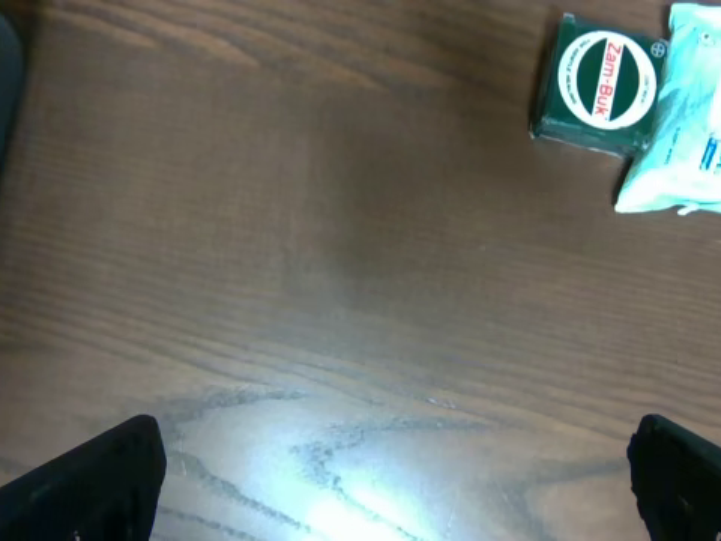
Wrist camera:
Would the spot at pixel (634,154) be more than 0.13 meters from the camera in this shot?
yep
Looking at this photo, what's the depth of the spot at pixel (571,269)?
0.278 meters
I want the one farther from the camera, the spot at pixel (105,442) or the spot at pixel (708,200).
the spot at pixel (708,200)
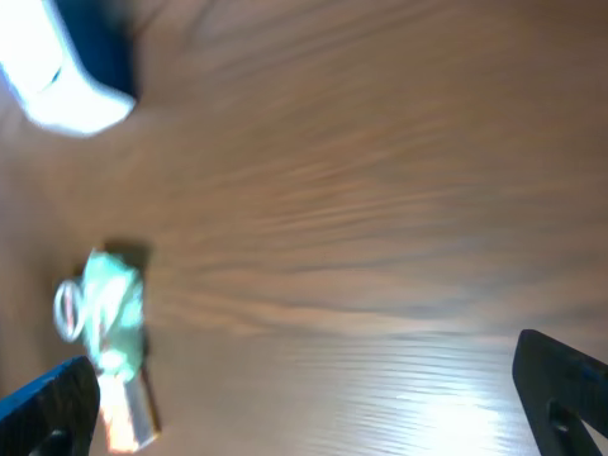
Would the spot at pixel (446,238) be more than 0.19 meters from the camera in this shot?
yep
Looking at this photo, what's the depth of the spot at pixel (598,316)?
0.205 meters
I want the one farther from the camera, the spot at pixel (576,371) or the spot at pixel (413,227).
the spot at pixel (413,227)
